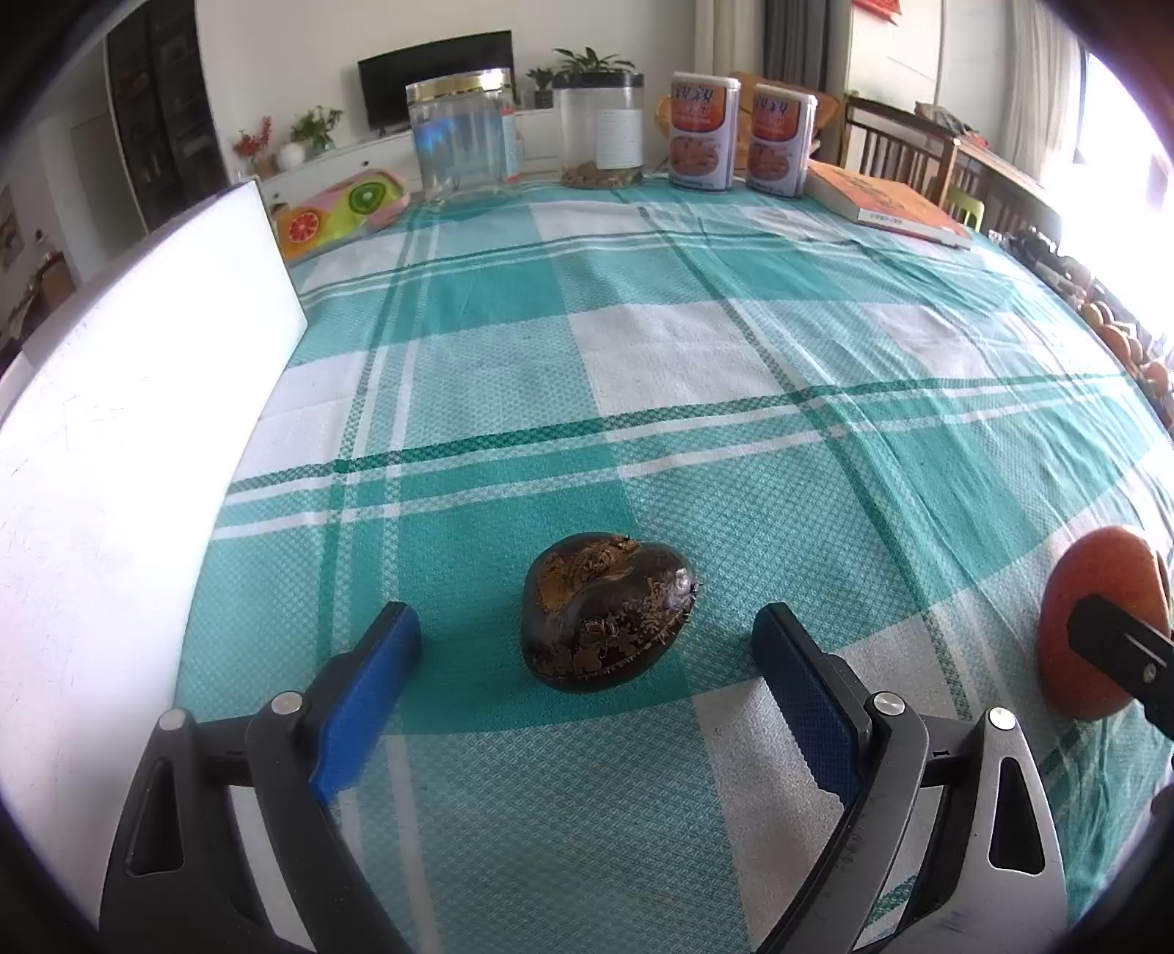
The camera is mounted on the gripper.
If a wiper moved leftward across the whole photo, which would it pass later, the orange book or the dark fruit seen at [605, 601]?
the dark fruit
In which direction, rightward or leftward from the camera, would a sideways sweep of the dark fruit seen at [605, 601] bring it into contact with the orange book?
rightward
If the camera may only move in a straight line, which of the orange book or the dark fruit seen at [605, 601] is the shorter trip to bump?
the dark fruit
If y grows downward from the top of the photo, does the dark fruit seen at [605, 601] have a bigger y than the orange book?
yes
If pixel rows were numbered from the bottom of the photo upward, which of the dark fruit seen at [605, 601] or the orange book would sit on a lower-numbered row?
the dark fruit
